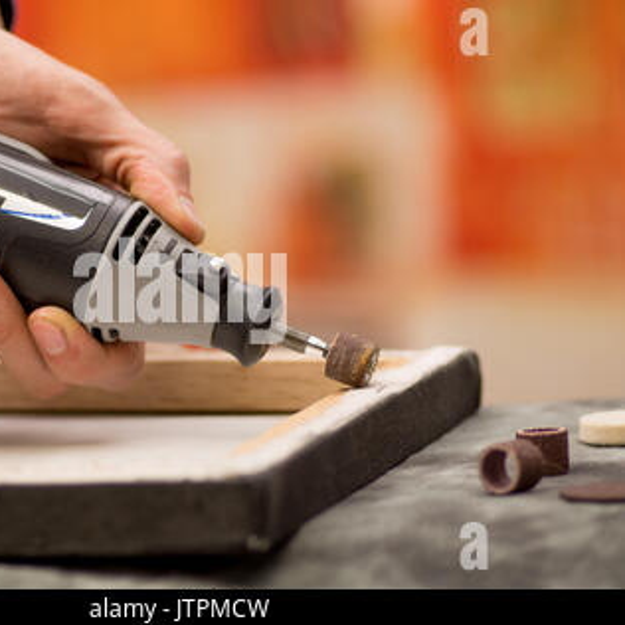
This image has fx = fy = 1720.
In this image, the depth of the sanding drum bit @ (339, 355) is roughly 554 mm.
